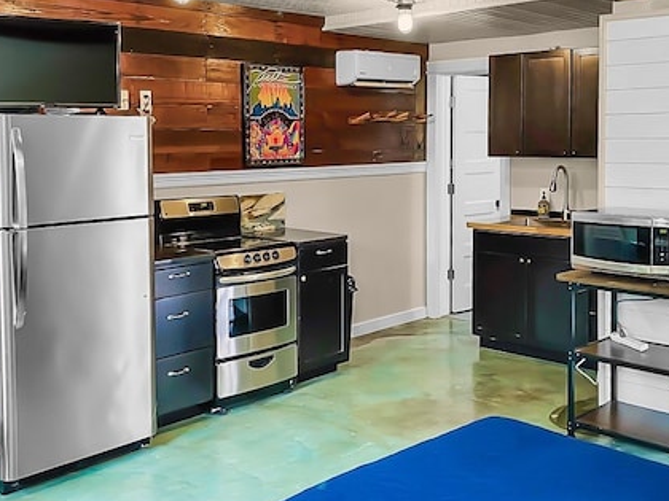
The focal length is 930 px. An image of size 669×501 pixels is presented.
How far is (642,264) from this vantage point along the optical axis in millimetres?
4333

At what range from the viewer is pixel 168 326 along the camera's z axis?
16.8 ft

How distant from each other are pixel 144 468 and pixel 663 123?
121 inches

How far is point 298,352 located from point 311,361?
6.4 inches

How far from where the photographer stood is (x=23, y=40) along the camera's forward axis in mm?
4510

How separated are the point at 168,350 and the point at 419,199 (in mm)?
3373

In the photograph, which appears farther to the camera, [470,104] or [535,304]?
[470,104]

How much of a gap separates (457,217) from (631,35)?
358 cm

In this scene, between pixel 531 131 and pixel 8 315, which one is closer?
pixel 8 315

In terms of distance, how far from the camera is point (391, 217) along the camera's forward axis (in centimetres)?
763

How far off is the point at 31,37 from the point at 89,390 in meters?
1.72

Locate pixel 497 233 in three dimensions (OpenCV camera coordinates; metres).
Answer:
(1.18, -0.13, 6.72)

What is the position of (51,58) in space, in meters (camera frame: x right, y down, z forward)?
(-1.37, -0.94, 4.59)

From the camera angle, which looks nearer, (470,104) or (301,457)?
(301,457)

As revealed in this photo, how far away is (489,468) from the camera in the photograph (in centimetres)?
257

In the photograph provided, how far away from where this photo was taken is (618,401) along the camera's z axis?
5.00 m

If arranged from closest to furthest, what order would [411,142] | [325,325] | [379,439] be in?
[379,439], [325,325], [411,142]

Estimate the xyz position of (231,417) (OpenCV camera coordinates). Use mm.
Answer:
(-592, 966, 5364)

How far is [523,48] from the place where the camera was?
7.14 meters

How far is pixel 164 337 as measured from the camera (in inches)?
201

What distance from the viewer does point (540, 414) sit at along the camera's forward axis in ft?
17.5

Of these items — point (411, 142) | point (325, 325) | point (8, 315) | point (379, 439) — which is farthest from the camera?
point (411, 142)

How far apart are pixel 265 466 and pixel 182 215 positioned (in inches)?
76.8
